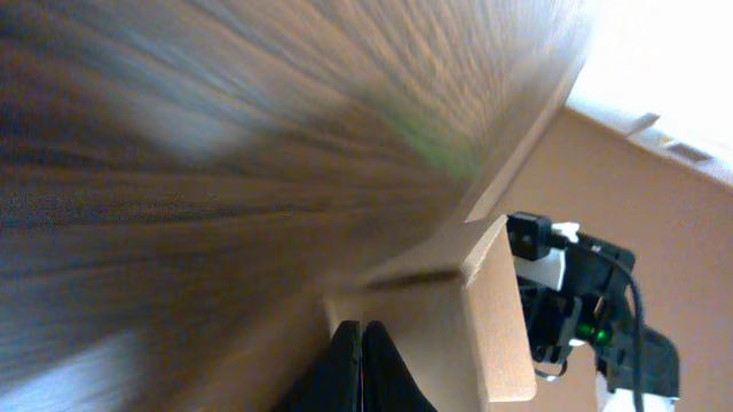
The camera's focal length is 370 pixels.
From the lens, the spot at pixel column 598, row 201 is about 33 inches away.
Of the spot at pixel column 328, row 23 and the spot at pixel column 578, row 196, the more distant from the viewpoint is the spot at pixel column 578, row 196.
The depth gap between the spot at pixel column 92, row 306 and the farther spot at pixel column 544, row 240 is 13 inches.
